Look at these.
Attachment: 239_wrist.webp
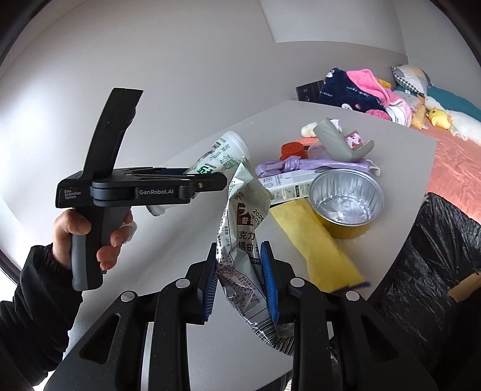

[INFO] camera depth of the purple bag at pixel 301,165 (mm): 221
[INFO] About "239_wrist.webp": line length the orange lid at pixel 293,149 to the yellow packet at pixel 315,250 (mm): 153
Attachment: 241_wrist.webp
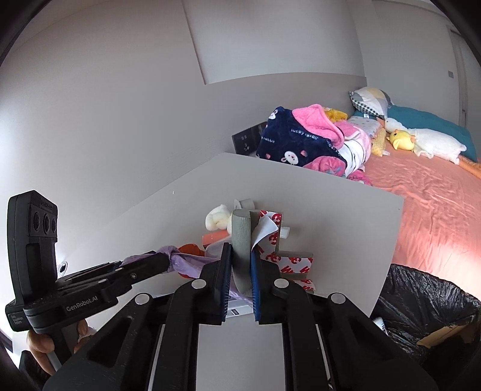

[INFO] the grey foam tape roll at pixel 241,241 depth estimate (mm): 106
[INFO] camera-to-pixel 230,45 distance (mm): 427
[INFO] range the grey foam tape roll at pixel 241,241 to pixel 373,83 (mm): 2872
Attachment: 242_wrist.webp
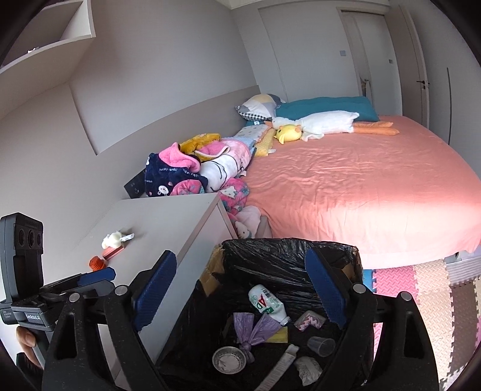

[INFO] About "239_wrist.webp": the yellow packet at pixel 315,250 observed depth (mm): 157
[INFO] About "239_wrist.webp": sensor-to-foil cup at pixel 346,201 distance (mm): 193
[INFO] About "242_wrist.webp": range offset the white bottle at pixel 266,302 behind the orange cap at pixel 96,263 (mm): 131
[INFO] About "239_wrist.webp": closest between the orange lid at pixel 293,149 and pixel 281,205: pixel 281,205
